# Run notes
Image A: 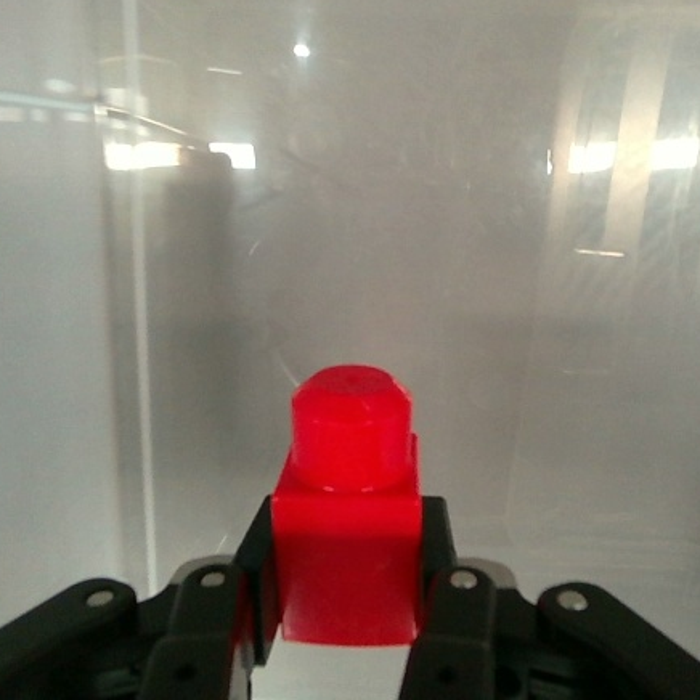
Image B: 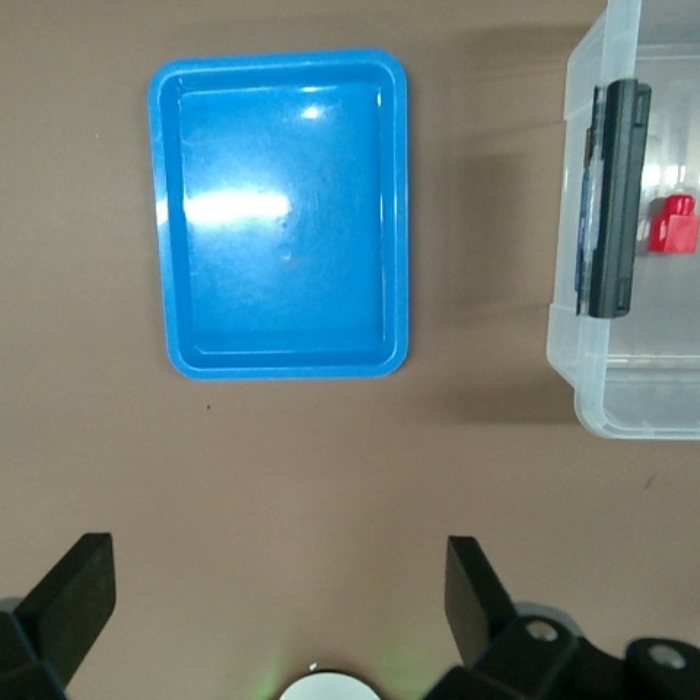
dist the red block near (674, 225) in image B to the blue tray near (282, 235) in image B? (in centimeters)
39.8 centimeters
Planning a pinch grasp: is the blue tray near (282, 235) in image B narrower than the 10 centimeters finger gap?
no
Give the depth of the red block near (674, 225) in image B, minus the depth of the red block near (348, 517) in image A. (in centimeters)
42.4 centimeters
